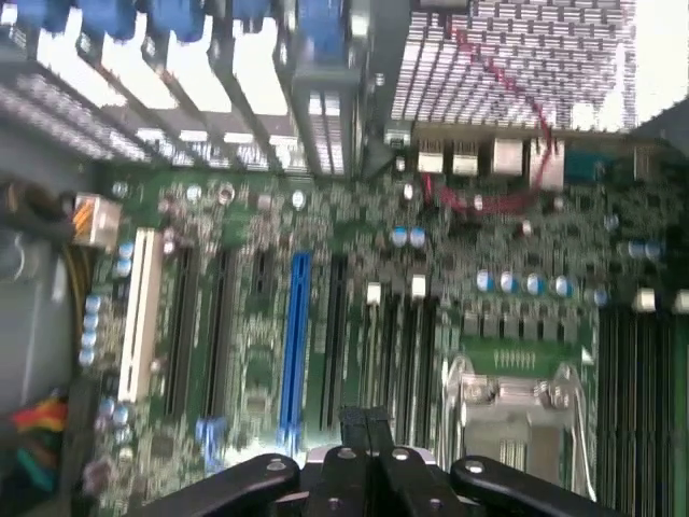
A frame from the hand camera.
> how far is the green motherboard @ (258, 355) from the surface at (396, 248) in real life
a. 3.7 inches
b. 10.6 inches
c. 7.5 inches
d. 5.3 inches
a
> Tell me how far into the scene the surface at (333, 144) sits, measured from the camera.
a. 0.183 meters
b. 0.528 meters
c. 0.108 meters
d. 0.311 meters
a
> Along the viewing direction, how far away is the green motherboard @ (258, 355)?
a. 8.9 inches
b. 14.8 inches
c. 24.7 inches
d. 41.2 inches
a
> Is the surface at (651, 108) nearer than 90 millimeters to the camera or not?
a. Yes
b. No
b
